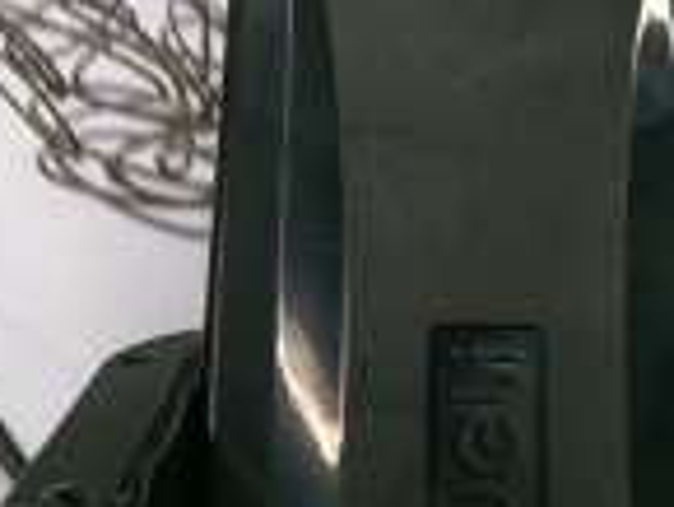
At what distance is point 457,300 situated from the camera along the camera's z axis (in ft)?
0.256

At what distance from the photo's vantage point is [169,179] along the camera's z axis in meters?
0.178

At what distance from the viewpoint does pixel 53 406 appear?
0.160 metres

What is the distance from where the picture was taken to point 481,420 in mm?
75

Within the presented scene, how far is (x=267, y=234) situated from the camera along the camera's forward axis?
0.081 meters

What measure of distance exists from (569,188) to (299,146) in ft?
0.072

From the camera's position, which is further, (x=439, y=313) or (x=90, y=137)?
(x=90, y=137)

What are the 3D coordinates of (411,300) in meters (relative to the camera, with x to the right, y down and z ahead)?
(0.006, 0.004, 0.078)

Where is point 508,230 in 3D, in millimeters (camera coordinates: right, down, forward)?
(14, -2, 80)

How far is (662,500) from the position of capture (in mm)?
73

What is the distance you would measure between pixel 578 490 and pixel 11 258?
0.413 ft

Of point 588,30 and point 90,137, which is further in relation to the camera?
point 90,137

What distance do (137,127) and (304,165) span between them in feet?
0.353

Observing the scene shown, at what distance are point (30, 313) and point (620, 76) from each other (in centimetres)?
11.5

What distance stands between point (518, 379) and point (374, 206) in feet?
0.058

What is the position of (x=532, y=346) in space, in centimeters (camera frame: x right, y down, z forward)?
(1.5, 0.7, 7.7)

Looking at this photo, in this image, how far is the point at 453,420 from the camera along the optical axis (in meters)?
0.075

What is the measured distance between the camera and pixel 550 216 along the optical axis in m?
0.080

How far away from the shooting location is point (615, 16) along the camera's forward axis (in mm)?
85

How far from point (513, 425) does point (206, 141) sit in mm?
116
